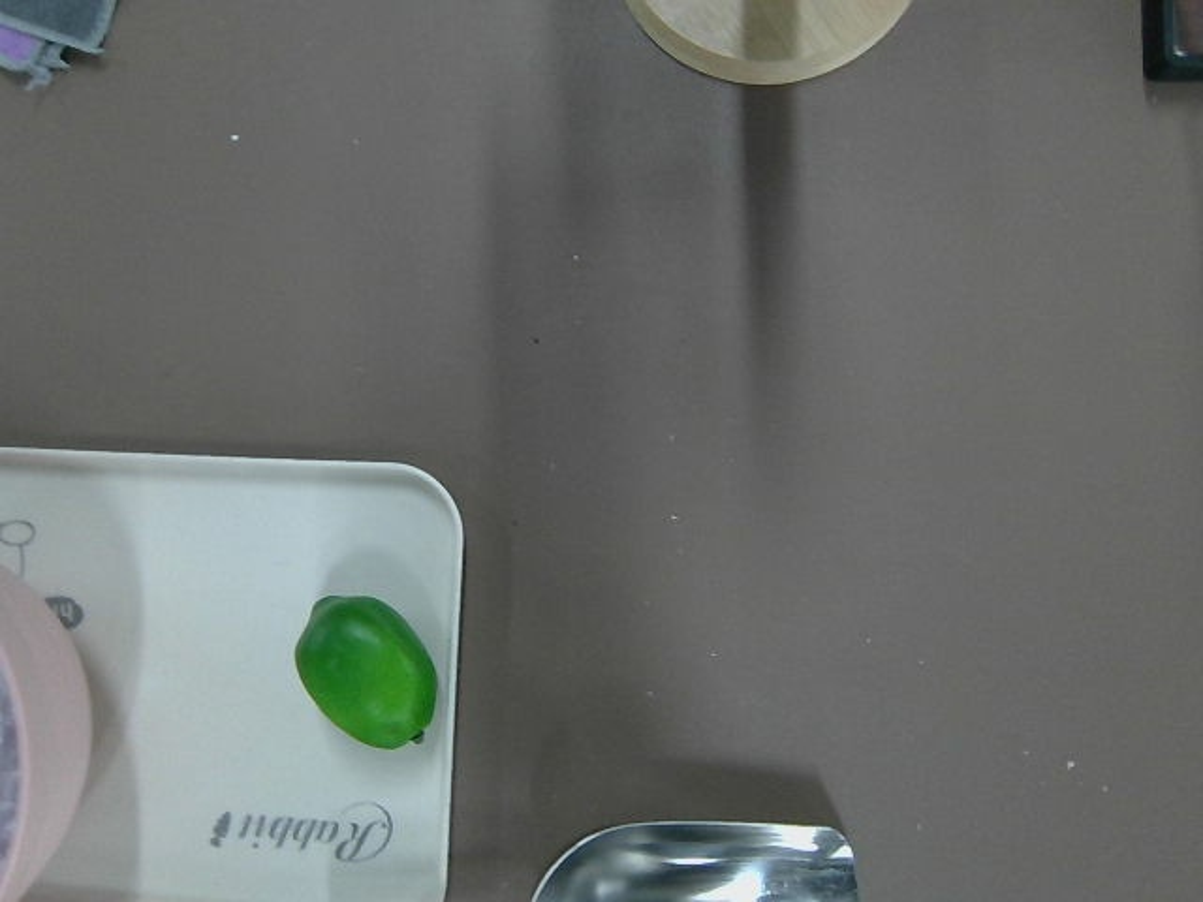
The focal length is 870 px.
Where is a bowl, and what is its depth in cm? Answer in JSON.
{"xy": [44, 686], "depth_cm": 34.3}
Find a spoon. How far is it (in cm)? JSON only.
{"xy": [666, 859], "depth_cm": 37.1}
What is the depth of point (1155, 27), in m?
0.393
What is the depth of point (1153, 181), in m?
0.392
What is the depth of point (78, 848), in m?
0.415
